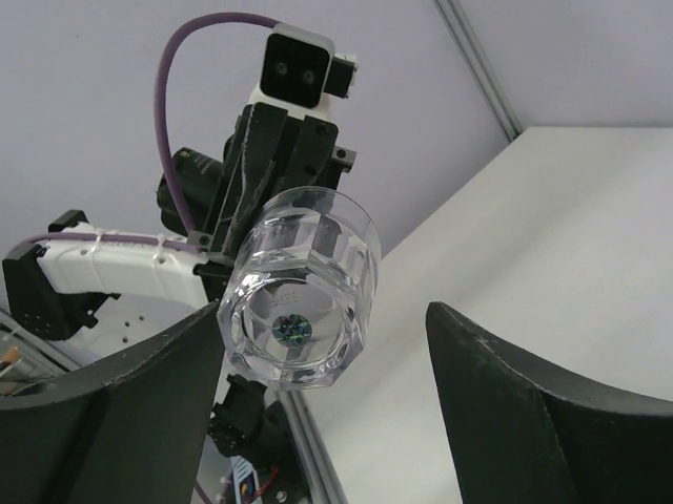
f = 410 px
farther from lens, the spot at pixel x=395, y=43 or the spot at pixel x=102, y=45 ... the spot at pixel x=395, y=43
farther one between the spot at pixel x=441, y=437 and the spot at pixel x=469, y=394 ... the spot at pixel x=441, y=437
point-to-point distance the spot at pixel x=53, y=100–the spot at pixel x=441, y=437 ... 31.0 in
distance the spot at pixel x=432, y=219 to the spot at pixel x=102, y=45 ... 26.5 in
